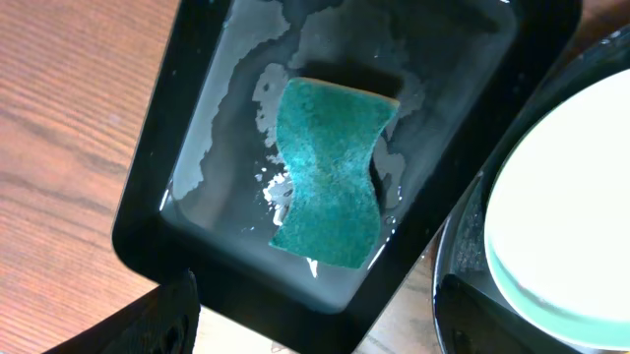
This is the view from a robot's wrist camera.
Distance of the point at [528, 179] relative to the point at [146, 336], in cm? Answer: 22.6 cm or so.
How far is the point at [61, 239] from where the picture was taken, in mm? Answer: Maybe 275 mm.
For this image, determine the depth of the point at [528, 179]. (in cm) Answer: Somewhere near 20.8 cm.
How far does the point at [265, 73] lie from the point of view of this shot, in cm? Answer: About 21.2 cm from the camera.
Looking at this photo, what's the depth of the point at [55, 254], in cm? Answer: The depth is 28.0 cm.
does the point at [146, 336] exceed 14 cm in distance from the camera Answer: no
